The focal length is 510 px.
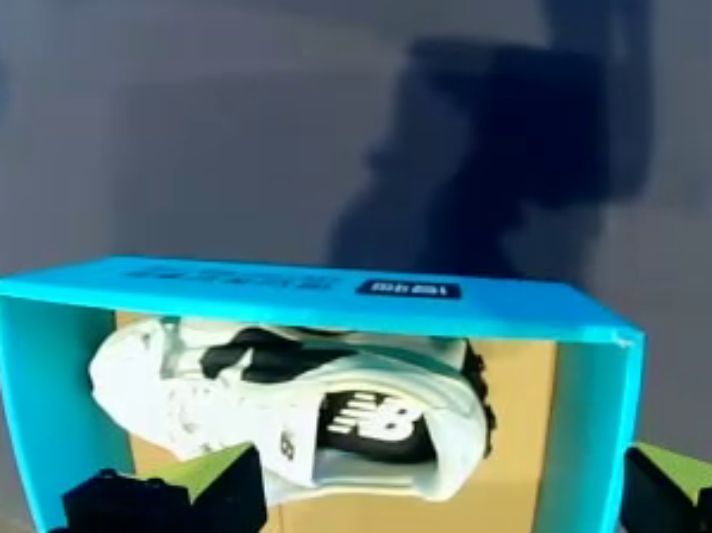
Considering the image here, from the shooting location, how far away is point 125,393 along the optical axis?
322 mm

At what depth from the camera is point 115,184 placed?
1.277 ft

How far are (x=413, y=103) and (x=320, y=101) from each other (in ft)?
0.221

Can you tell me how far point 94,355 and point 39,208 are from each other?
15.7cm

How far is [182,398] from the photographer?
0.302 metres

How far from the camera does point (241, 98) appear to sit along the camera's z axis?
1.188 ft

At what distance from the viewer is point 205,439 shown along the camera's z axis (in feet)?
0.963

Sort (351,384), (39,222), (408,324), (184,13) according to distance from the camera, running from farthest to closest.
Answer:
(39,222)
(184,13)
(351,384)
(408,324)

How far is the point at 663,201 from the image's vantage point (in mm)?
314

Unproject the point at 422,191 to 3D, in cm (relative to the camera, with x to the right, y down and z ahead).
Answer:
(4.6, -5.2, 34.5)

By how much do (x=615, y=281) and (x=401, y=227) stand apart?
16.0 centimetres

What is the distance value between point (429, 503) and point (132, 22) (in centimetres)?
47.2

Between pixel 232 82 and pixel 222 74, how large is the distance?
0.011 meters

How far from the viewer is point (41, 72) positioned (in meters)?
0.398

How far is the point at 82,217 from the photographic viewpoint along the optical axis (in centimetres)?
39.9

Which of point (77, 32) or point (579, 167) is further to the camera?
point (77, 32)

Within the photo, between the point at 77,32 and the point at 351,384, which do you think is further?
the point at 77,32

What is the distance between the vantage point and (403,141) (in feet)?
1.128

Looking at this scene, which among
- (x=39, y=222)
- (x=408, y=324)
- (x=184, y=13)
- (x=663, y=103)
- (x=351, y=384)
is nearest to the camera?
(x=408, y=324)

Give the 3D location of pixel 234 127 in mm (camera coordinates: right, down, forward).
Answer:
(-94, -104, 365)

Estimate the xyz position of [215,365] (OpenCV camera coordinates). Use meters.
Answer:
(-0.090, 0.062, 0.307)

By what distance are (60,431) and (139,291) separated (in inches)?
6.79
